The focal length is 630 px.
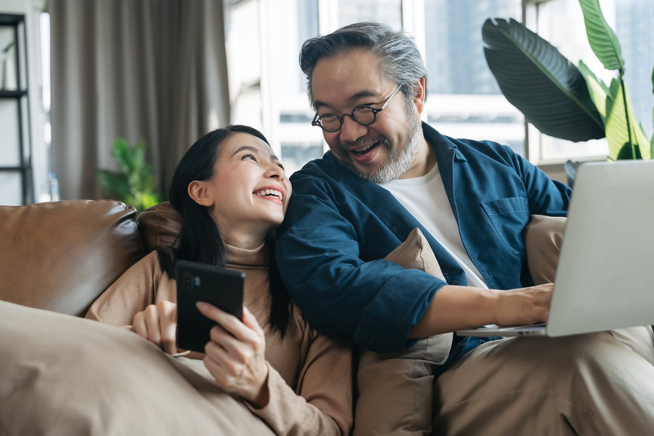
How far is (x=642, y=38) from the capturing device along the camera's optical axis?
2969 millimetres

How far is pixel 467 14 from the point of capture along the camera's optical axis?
4.62 metres

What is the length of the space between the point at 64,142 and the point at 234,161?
443 centimetres

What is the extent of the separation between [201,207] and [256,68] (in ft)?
12.0

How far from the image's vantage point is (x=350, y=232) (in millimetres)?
1534

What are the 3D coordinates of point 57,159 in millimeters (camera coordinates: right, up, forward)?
(-2355, 511, 5512)

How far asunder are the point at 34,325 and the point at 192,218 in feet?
2.37

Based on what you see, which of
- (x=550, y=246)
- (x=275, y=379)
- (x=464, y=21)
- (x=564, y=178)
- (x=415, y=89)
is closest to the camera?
(x=275, y=379)

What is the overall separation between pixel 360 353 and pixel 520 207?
0.64 meters

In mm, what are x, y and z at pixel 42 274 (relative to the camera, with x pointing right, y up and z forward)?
(-679, -135, 1504)

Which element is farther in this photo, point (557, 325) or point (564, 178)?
point (564, 178)

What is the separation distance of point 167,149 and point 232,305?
509cm

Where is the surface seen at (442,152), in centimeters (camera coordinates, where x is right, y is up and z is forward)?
(33, 18, 178)

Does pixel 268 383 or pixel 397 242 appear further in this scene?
pixel 397 242

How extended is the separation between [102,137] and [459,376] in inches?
194

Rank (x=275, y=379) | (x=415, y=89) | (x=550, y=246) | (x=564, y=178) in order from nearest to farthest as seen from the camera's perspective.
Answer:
(x=275, y=379) < (x=550, y=246) < (x=415, y=89) < (x=564, y=178)

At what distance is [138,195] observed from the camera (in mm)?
4988

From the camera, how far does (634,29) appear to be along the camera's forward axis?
3.01 meters

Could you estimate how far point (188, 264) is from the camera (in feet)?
2.99

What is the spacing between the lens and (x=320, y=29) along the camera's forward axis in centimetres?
454

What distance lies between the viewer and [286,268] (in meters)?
1.38

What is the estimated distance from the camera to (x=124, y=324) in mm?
1451

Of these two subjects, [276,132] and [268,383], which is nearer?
[268,383]
